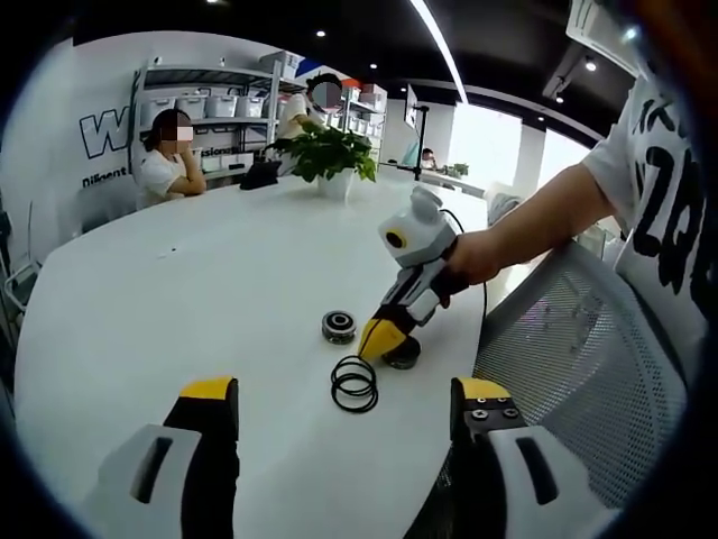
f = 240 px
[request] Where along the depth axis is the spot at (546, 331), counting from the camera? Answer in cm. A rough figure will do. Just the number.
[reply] 21
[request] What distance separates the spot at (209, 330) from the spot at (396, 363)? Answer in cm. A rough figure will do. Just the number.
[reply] 24
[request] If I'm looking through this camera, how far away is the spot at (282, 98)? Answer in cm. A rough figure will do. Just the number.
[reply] 231
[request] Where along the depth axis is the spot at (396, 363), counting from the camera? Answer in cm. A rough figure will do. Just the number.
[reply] 24
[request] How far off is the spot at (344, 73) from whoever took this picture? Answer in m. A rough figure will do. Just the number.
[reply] 3.09
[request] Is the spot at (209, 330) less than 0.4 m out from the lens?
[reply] yes
